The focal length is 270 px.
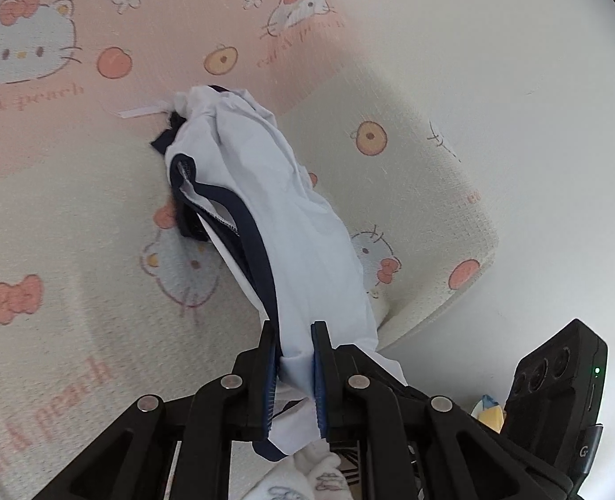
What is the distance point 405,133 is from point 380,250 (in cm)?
19.9

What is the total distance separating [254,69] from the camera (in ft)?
1.382

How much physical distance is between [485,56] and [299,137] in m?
0.382

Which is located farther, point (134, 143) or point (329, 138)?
point (329, 138)

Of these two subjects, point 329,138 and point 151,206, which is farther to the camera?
point 329,138

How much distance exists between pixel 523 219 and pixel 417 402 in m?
0.465

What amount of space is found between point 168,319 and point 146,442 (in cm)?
18.9

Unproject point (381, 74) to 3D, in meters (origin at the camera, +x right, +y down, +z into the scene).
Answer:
(0.124, -0.284, 0.369)

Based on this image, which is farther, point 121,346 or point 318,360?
point 121,346

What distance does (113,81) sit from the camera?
0.930 ft

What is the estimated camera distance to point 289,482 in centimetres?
20.1

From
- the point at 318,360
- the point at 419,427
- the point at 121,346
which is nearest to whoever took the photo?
the point at 419,427

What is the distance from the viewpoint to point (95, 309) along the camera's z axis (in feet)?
0.570

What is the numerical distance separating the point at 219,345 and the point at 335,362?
181 millimetres

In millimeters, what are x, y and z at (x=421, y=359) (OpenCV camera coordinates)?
(265, 250, 557)

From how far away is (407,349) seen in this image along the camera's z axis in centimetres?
56.6

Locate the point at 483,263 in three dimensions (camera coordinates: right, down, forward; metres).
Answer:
(0.285, 0.020, 0.375)

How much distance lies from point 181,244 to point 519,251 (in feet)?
1.743

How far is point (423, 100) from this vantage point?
374 millimetres

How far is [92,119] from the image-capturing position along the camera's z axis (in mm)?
244

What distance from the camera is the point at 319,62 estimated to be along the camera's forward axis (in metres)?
0.394

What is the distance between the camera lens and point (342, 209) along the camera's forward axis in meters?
0.469

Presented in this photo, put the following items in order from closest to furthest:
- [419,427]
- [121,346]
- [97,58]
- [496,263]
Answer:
[419,427]
[121,346]
[97,58]
[496,263]
